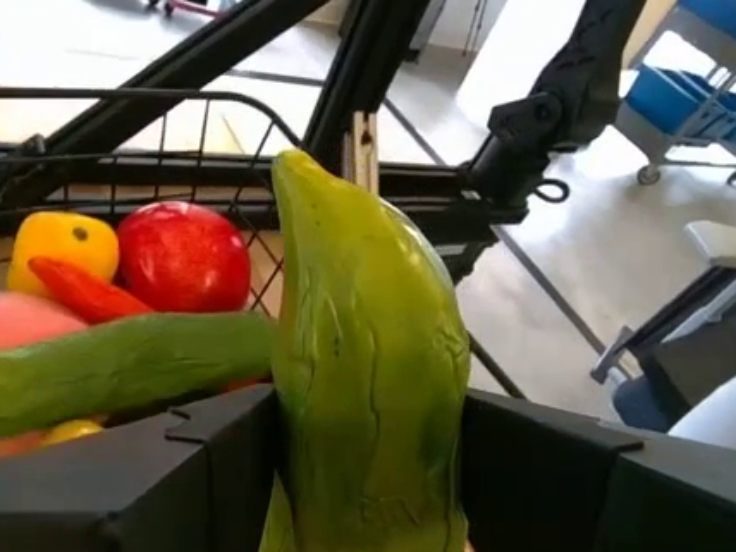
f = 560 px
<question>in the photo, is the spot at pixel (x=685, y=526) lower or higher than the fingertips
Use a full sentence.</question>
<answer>In the photo, the spot at pixel (x=685, y=526) appears lower than the fingertips.</answer>
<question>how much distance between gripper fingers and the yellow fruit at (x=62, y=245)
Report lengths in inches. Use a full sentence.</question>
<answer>The gap between the jaw tips and the yellow fruit at (x=62, y=245) is about 8 inches.</answer>
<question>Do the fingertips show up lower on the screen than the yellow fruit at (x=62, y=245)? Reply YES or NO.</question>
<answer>YES.</answer>
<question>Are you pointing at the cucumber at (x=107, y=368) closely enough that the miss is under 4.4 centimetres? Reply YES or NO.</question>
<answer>NO.</answer>
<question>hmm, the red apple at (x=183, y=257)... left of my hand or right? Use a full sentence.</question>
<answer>With the gripper as reference, the red apple at (x=183, y=257) sits to the left.</answer>
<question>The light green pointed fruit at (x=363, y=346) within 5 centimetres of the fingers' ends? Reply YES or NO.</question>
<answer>YES.</answer>
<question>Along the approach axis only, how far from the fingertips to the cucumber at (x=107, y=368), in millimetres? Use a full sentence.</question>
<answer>The cucumber at (x=107, y=368) lies ahead of the gripper tips, along the gripper axis, by 91 millimetres.</answer>
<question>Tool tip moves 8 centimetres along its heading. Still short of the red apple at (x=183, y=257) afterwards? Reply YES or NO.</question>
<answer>YES.</answer>
